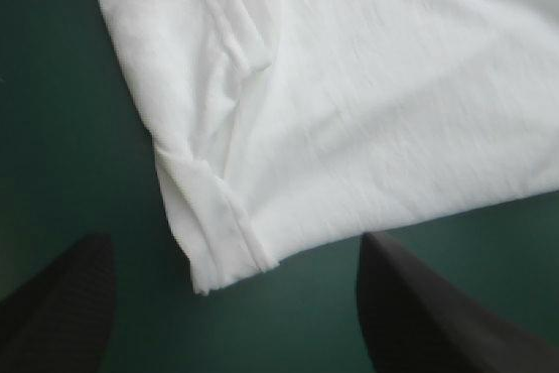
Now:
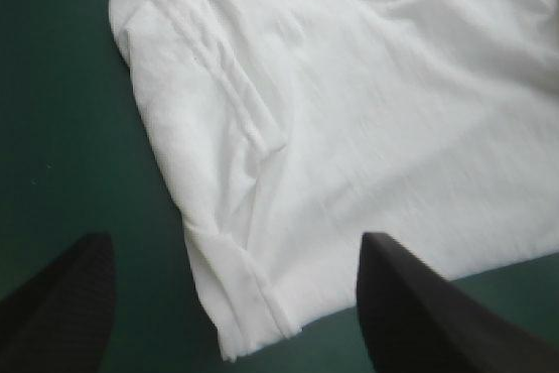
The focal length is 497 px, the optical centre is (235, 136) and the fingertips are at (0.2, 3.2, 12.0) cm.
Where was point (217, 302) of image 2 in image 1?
[190, 233]
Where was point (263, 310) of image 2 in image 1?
[239, 243]
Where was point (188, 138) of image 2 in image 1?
[161, 52]
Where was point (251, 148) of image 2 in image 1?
[231, 66]
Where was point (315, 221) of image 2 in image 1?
[299, 150]
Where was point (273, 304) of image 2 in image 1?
[250, 238]
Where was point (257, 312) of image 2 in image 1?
[233, 244]
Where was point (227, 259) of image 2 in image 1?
[201, 188]
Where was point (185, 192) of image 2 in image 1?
[156, 112]
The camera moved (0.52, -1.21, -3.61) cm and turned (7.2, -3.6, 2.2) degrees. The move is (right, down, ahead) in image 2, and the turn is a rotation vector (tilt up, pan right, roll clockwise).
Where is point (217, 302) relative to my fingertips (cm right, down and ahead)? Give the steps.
In image 1: (190, 233)
Lens distortion: small
Corrected for the turn = (190, 233) rotated by (-7.2, 3.6, -2.2) degrees = (225, 300)
Parallax in x = 225 − 217 = 8 px, too small to triangulate
Depth ≈ 28.8 cm
Right of the camera = (x − centre x) × depth ÷ focal length = (217 − 235) × 28.8 ÷ 497 = -1.0 cm
Down from the camera = (y − centre y) × depth ÷ focal length = (302 − 136) × 28.8 ÷ 497 = 9.6 cm
Offset = (right, down, depth) − fingertips = (-1.0, 9.6, 28.8) − (0.2, 3.2, 12.0) = (-1.2, 6.4, 16.8) cm
Between the fingers? no
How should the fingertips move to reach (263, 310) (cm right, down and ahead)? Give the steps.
In image 1: (239, 243)
Lens distortion: small, but the shift is too small to rely on once the turn is undone
Depth ≈ 30.4 cm
Right of the camera = (x − centre x) × depth ÷ focal length = (263 − 235) × 30.4 ÷ 497 = 1.7 cm
Down from the camera = (y − centre y) × depth ÷ focal length = (310 − 136) × 30.4 ÷ 497 = 10.6 cm
Offset = (right, down, depth) − fingertips = (1.7, 10.6, 30.4) − (0.2, 3.2, 12.0) = (1.5, 7.4, 18.4) cm
Between the fingers? no
